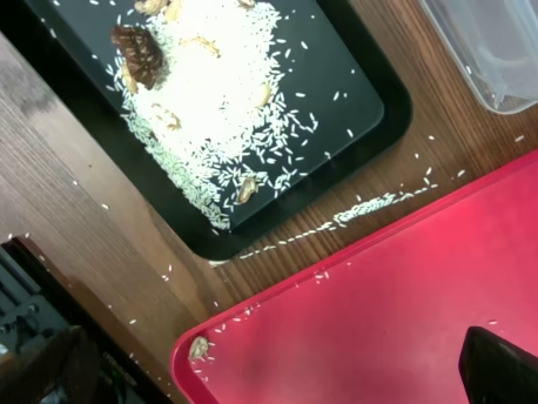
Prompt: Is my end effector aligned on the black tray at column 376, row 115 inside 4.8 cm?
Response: nope

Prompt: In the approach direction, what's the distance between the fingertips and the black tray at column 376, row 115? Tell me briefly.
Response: I'd say 21.7 cm.

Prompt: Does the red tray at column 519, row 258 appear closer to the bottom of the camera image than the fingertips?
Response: Nope.

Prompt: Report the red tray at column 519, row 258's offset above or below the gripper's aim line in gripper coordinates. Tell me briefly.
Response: Go 10.0 cm down.

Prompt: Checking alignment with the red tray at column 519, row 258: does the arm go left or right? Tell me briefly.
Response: Right, that's it.

